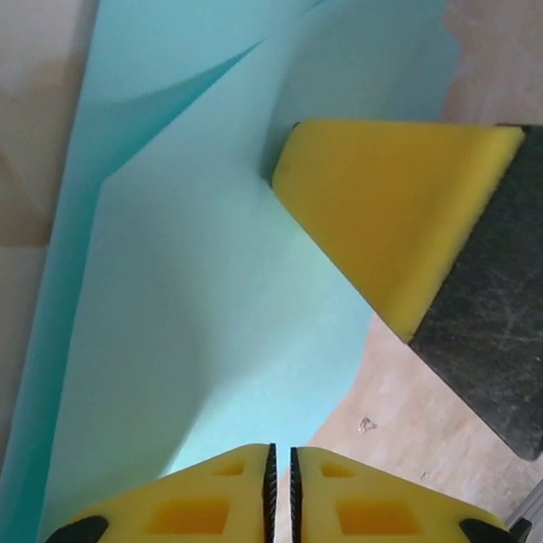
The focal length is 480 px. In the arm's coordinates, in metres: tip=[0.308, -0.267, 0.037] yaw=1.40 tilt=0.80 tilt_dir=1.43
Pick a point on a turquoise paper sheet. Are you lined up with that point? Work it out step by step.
Turquoise paper sheet: at (217, 339)
Where the gripper would land if lowered vertically: (213, 416)
Error right in the picture ≈ 0.002 m
Error up in the picture ≈ 0.019 m
Picture right, in the arm's axes = (cos(yaw), sin(yaw)) = (cos(1.40), sin(1.40)) = (0.170, 0.985)
Picture up, in the arm's axes = (-sin(yaw), cos(yaw)) = (-0.985, 0.170)
Move = error right × picture right + error up × picture up = 0.002 × (0.170, 0.985) + 0.019 × (-0.985, 0.170) = (-0.018, 0.005) m
Goal = tip + move = (0.308, -0.267) + (-0.018, 0.005) = (0.290, -0.262) m
Distance to move = √((-0.018)² + 0.005²) = 0.019 m
Lined up (within 0.02 m)? 0.019 < 0.02, so yes
